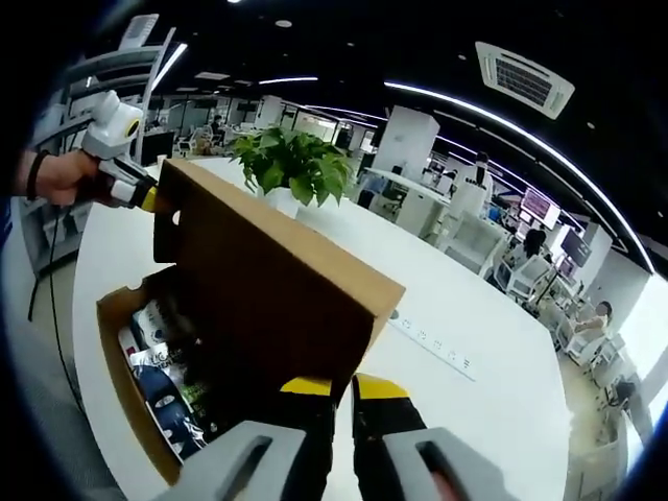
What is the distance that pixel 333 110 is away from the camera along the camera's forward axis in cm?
514.8

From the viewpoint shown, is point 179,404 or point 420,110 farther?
point 420,110

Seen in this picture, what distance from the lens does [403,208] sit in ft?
9.936

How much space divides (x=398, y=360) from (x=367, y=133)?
627.7cm

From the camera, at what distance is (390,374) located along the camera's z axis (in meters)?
0.338

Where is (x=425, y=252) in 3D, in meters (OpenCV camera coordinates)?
(0.335, -0.072, 0.858)

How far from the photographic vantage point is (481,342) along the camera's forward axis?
0.474 m

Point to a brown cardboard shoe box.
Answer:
(117, 360)

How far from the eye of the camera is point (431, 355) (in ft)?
1.309

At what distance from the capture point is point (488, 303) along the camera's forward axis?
67.1 cm

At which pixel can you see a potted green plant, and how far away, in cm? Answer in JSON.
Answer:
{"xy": [292, 167], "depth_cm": 53.1}

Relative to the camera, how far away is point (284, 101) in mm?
5125

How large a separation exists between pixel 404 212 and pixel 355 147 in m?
3.628

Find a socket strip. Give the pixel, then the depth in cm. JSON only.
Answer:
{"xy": [433, 338], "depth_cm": 44.1}

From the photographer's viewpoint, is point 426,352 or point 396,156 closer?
point 426,352

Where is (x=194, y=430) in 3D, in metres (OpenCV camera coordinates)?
(-0.142, 0.154, 0.130)

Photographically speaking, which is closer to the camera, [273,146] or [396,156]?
[273,146]

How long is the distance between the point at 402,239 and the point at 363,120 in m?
5.861

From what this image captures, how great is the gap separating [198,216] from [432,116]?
584.9 cm

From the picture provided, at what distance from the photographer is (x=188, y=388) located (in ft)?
0.527
